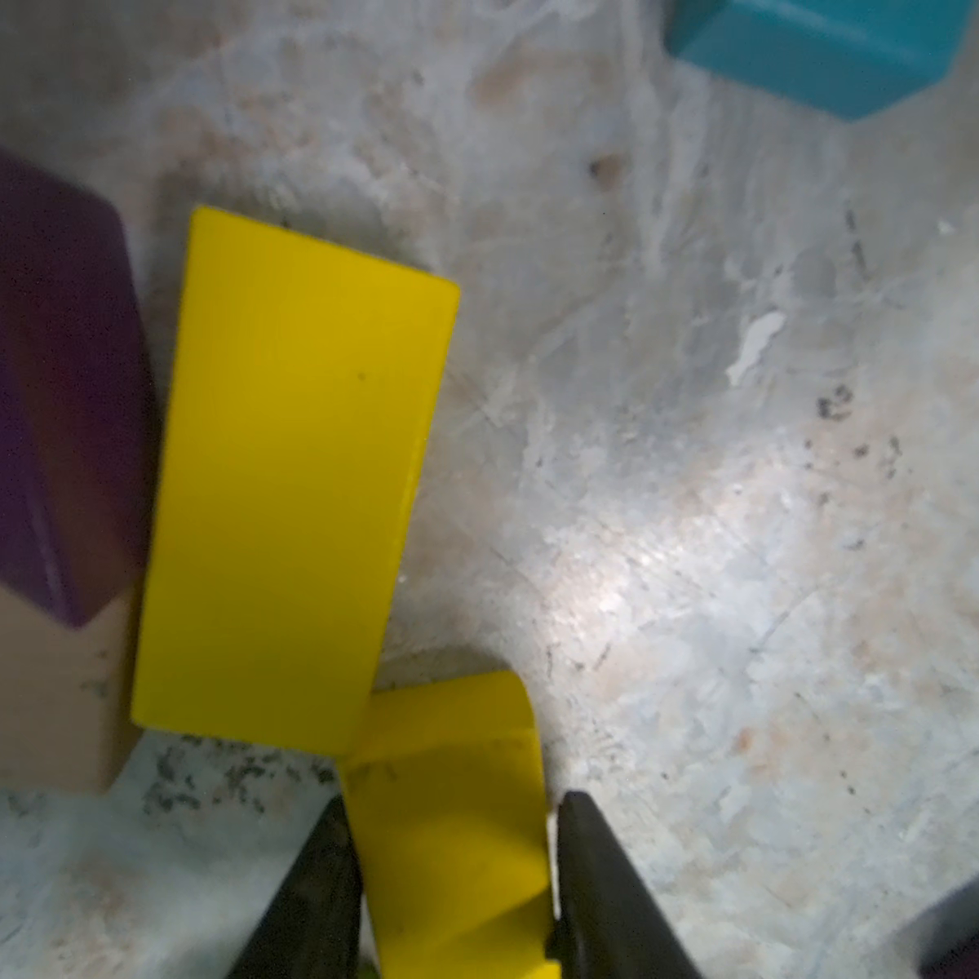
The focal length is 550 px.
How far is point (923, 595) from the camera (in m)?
0.10
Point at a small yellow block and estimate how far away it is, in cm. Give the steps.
Pixel: (444, 777)
Edge pixels: (356, 845), (545, 823)
Span in the image = sqrt((545 - 356)^2 + (845 - 823)^2) = 190 px
Physical span ≈ 2.8 cm
Depth = focal length * physical span / span in the image = 550 * 2.8 / 190 = 8.1 cm
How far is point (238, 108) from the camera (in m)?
0.07
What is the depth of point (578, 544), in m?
0.09
